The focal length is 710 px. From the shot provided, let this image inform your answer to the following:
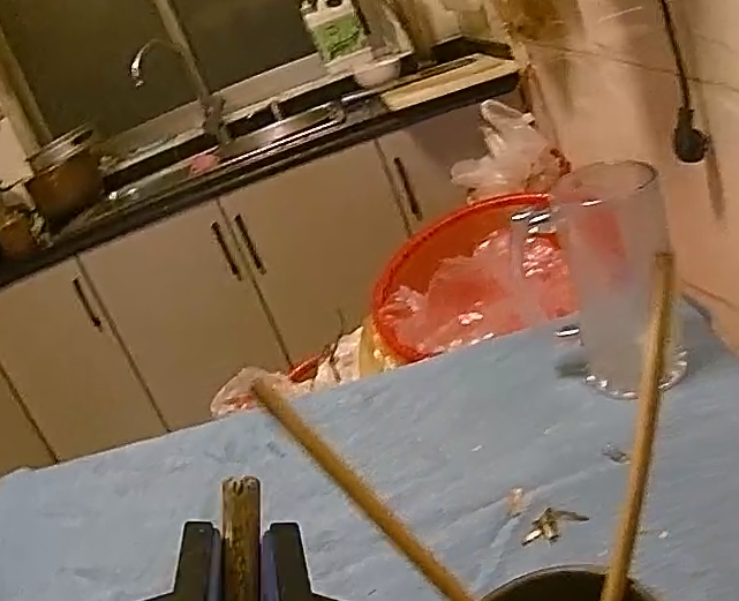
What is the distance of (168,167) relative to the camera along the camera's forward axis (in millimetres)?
1957

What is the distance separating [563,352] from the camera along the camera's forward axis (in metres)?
0.572

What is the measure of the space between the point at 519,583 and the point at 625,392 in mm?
283

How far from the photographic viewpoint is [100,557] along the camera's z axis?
1.635 ft

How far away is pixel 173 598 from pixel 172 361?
1.646 meters

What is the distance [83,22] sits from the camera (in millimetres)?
1938

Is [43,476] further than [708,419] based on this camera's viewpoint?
Yes

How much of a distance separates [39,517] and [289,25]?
1752 millimetres

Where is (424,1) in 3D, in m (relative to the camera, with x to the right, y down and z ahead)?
(0.178, -0.817, 1.833)

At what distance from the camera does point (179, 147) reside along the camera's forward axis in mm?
1975

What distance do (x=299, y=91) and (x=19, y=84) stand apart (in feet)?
2.938

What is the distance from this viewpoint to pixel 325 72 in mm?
2005

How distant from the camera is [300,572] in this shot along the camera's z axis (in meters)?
0.103

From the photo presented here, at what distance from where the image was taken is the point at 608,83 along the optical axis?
2.983 ft

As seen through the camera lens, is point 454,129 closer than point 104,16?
Yes

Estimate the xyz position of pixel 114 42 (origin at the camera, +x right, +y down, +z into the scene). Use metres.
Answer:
(-0.746, -0.807, 1.971)

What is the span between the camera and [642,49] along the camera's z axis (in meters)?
0.737

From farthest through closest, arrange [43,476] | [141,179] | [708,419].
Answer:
[141,179]
[43,476]
[708,419]

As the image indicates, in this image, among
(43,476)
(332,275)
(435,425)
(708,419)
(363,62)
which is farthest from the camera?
(363,62)

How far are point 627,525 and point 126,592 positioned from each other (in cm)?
37.0

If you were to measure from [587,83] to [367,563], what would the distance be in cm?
83.1

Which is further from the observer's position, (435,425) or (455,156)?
(455,156)

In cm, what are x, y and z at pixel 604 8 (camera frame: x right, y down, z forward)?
(30.4, -36.0, 79.8)
